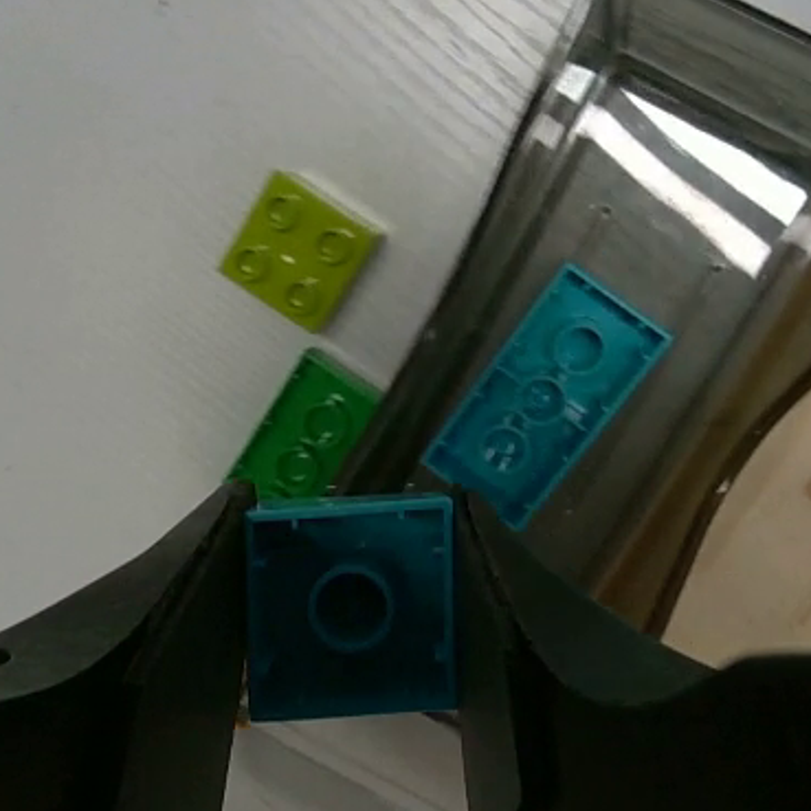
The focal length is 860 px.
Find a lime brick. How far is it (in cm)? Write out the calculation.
Location: (302, 251)
Edges: (247, 217), (355, 283)
Span in pixels = sqrt((355 - 247)^2 + (283 - 217)^2) = 127 px
Actual span ≈ 3.4 cm
Distance = focal length * actual span / span in pixels = 860 * 3.4 / 127 = 23.0 cm
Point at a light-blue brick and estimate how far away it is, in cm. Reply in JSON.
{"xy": [350, 614], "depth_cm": 13.1}
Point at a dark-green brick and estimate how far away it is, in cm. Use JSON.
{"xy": [304, 429], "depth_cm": 24.5}
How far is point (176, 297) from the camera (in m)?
0.254
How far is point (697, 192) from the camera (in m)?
0.224
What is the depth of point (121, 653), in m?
0.078
